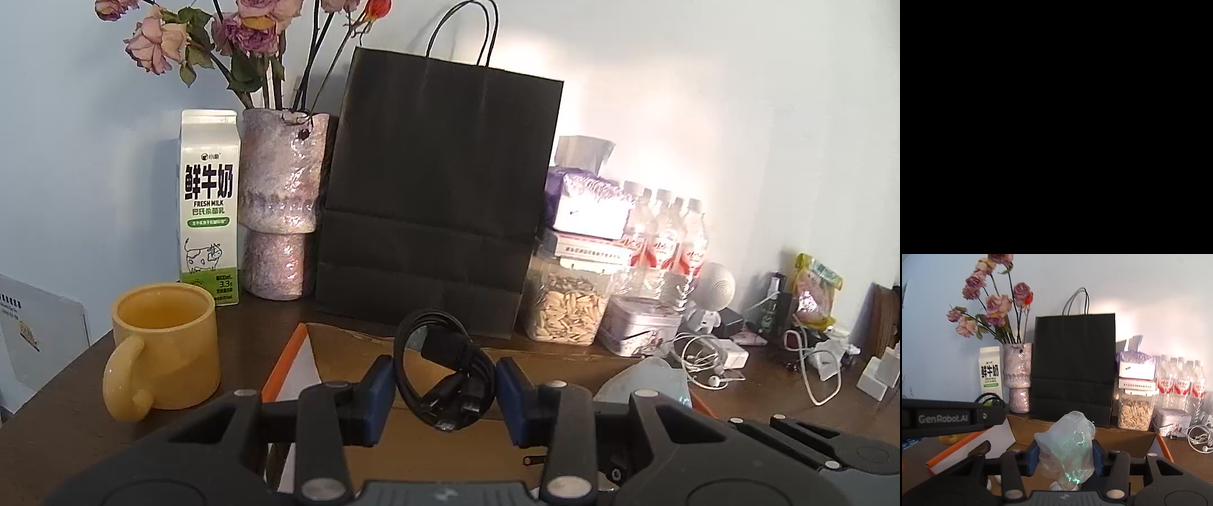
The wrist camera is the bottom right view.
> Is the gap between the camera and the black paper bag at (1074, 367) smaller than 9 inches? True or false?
False
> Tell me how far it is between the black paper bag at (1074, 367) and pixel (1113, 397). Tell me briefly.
The 3D distance between the black paper bag at (1074, 367) and pixel (1113, 397) comes to 5.7 inches.
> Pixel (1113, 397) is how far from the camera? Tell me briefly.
The depth of pixel (1113, 397) is 19.2 inches.
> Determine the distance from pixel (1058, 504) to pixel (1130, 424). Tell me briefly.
A straight line from pixel (1058, 504) to pixel (1130, 424) would be 18.1 inches long.
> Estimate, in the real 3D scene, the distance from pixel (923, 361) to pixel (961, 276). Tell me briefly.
Pixel (923, 361) and pixel (961, 276) sit about 26.1 inches from each other.
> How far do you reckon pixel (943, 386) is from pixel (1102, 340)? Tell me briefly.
The segment joining pixel (943, 386) and pixel (1102, 340) has a length of 38.0 inches.
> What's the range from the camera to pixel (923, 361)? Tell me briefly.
Pixel (923, 361) lies at roughly 39.0 inches from the camera.
